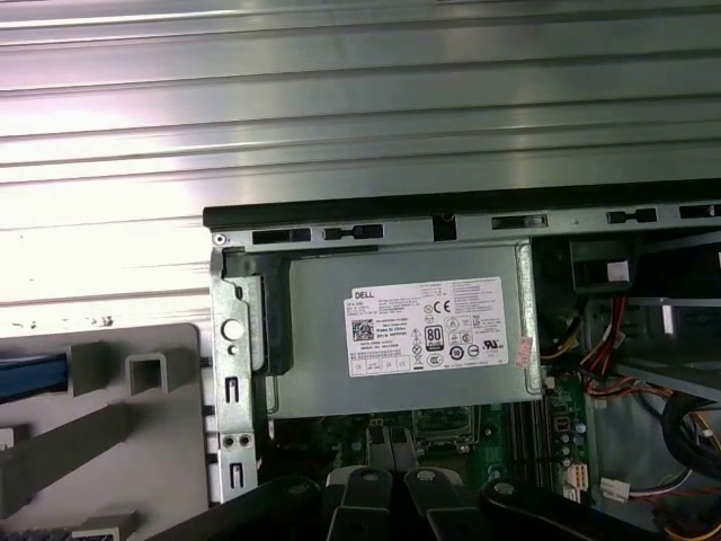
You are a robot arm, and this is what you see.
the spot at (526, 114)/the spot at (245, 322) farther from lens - the spot at (526, 114)
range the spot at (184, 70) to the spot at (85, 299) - 21.3 cm
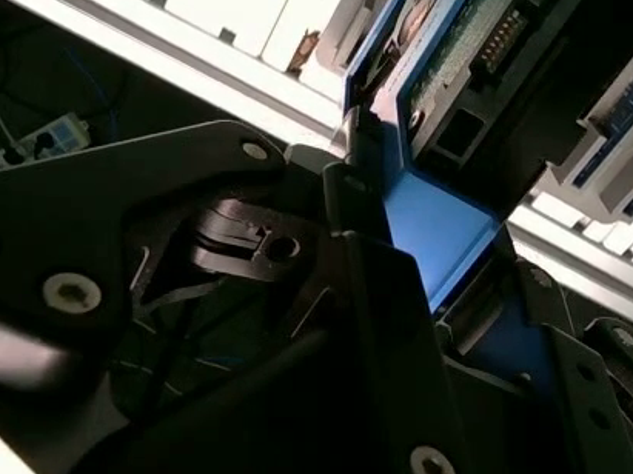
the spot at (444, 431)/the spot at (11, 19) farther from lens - the spot at (11, 19)
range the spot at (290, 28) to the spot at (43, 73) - 107.9 cm
